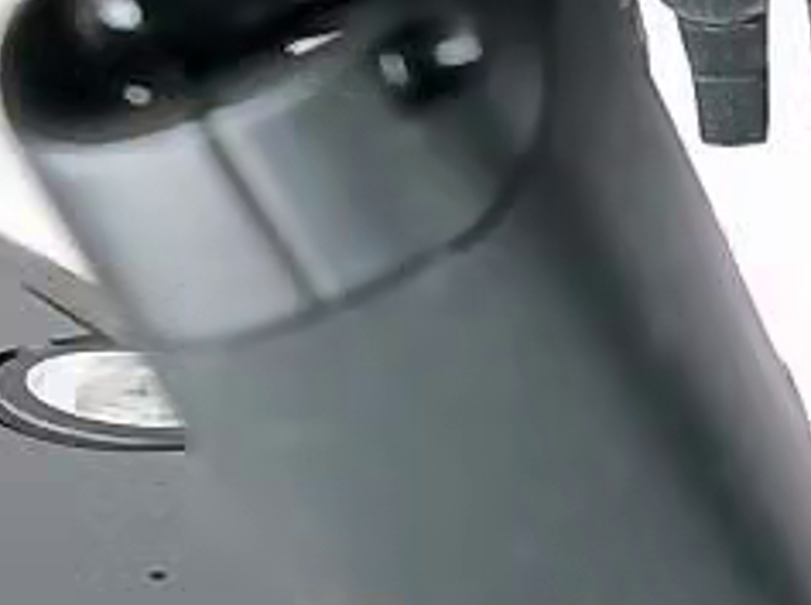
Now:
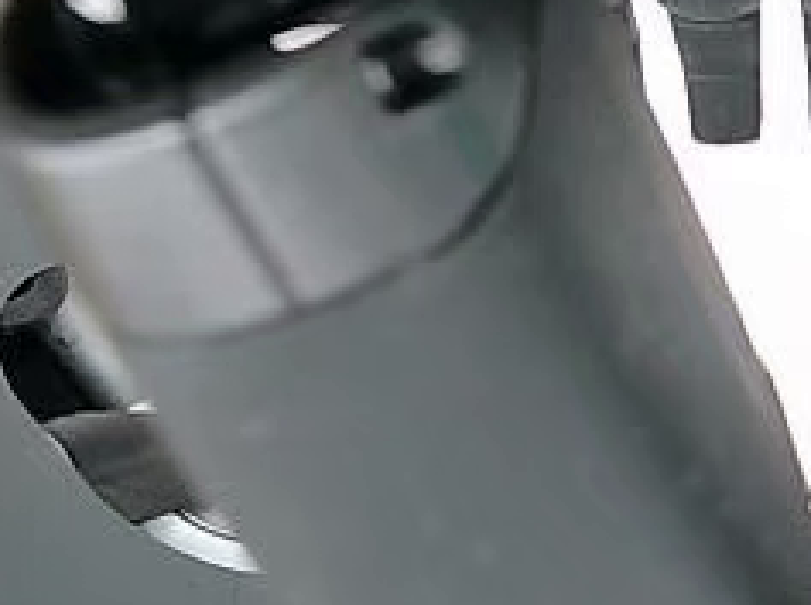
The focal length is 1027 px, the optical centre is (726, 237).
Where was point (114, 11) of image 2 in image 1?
on the gripper
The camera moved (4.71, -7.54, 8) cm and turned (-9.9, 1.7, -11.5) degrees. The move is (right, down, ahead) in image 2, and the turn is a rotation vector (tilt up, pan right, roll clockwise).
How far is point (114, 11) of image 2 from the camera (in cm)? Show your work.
In image 1: it moves with the camera, so can't triangulate
Depth by eye ~ 5.9 cm
